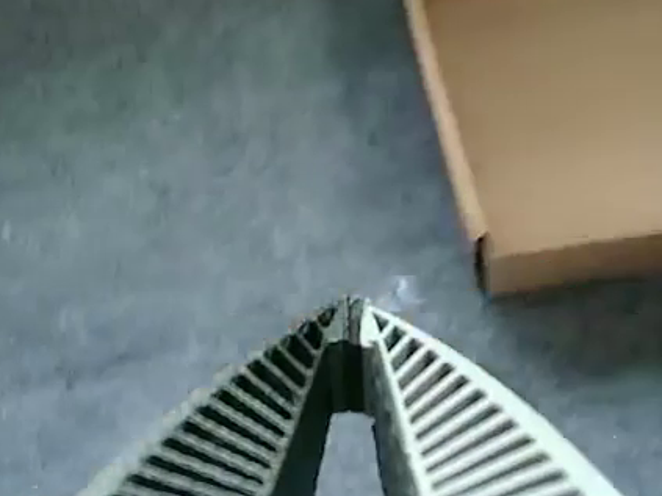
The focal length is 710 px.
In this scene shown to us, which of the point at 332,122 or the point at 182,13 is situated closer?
the point at 332,122

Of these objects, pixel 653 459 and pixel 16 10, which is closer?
pixel 653 459

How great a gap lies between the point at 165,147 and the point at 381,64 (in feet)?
0.380

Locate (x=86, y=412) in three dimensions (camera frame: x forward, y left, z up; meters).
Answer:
(0.316, 0.103, -0.070)

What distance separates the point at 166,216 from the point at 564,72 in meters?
0.201

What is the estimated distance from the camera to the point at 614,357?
0.906 feet

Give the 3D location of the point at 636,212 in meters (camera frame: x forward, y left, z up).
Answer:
(0.294, -0.131, 0.015)

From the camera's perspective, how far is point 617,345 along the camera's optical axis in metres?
0.277

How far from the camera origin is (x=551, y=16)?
338 mm

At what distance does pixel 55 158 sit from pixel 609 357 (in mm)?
281

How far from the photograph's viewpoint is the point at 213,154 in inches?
13.83

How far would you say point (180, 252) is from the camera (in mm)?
335

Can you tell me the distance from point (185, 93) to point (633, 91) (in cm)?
22.1

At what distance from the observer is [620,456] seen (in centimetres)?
26.3

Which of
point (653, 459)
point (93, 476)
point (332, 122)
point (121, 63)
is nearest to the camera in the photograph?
point (653, 459)

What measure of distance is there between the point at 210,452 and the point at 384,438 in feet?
0.087

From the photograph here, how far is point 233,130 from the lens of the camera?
354 mm

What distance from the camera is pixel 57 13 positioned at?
408 mm

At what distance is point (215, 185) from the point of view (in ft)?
1.131

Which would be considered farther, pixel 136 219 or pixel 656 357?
pixel 136 219

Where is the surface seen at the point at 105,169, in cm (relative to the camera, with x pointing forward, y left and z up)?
(36.1, 11.2, 3.9)

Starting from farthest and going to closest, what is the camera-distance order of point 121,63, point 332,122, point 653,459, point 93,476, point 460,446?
point 121,63, point 332,122, point 93,476, point 653,459, point 460,446
